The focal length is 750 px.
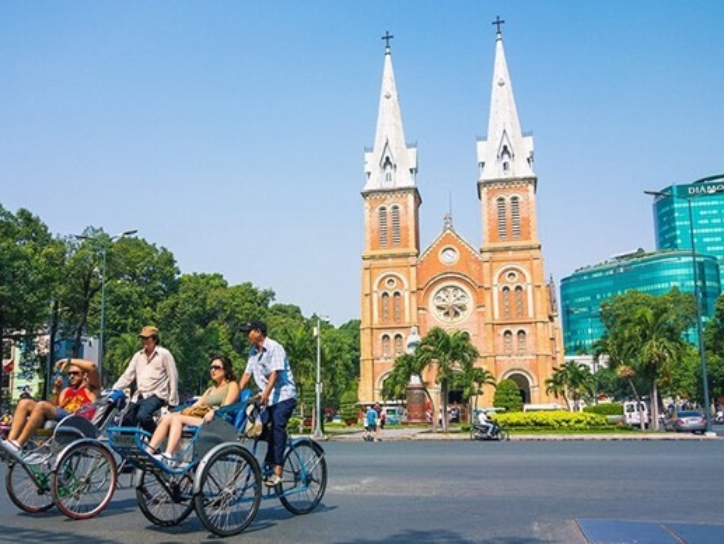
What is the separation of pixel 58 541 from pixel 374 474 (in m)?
6.70

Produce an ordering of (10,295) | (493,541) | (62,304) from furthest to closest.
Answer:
(62,304) > (10,295) > (493,541)

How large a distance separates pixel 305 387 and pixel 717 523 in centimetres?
3744

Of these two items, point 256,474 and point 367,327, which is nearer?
point 256,474

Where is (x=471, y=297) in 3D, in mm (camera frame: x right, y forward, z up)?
(9580, 66408, -2274)

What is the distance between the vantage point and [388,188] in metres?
67.5

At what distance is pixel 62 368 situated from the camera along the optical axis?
828 centimetres

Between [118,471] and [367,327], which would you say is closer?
[118,471]

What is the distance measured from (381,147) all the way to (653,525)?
64.0 meters

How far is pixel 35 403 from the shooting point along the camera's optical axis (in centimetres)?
733

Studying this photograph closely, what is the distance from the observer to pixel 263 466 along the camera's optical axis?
23.6 ft

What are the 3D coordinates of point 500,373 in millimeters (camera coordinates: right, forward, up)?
(11534, 63042, -8451)

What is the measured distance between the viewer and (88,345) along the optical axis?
35.9 m

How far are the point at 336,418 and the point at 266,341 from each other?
58.8 metres

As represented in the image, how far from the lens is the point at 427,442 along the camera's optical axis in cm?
2789

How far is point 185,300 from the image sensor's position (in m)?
54.1

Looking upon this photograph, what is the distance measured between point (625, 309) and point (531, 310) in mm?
14975

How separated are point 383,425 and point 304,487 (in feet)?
125

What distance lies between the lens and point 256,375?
7.32 meters

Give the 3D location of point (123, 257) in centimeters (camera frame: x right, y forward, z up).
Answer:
(-1638, 5157, 101)

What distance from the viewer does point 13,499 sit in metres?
7.19

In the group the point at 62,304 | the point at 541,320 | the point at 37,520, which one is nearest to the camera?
the point at 37,520
